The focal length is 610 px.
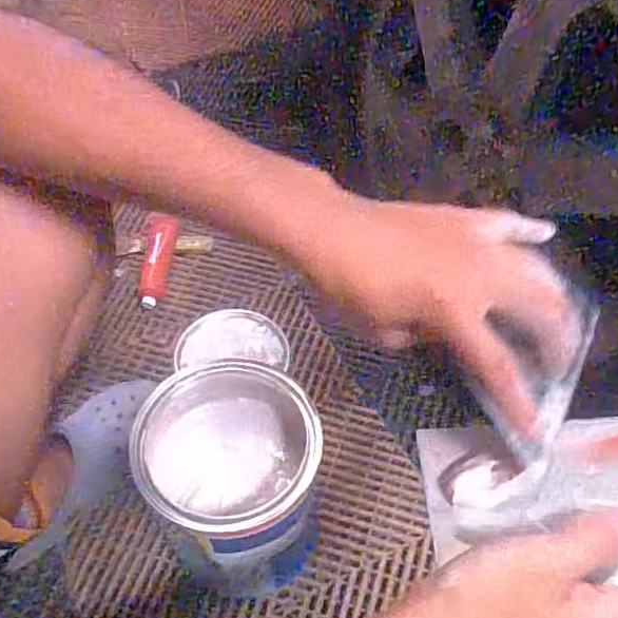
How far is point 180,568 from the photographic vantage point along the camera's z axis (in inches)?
24.89

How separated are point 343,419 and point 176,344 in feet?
0.822

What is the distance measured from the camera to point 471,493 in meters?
0.344

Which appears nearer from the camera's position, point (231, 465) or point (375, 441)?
point (231, 465)

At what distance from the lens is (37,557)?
24.40 inches

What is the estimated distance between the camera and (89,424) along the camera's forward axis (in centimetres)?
69.4

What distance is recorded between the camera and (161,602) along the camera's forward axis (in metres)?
0.612

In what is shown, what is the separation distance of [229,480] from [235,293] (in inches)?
13.70

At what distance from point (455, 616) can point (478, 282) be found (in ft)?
0.539

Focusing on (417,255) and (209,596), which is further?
(209,596)

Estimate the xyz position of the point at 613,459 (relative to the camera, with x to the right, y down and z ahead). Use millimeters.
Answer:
(165, 83, 342)

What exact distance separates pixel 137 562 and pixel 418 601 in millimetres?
440

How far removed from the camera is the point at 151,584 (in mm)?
622

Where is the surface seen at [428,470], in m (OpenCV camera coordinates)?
(0.073, 0.100, 0.376)

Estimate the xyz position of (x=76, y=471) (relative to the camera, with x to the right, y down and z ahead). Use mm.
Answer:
(-263, 184, 660)

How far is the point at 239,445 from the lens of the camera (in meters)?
0.604

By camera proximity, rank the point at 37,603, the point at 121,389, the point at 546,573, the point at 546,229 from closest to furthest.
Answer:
the point at 546,573
the point at 546,229
the point at 37,603
the point at 121,389

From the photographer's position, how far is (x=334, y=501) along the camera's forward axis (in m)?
0.690

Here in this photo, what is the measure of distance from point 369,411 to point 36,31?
0.548 metres

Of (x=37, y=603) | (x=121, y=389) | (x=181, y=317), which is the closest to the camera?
(x=37, y=603)

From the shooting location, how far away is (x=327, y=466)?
71.6 centimetres

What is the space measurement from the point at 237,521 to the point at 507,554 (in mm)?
244
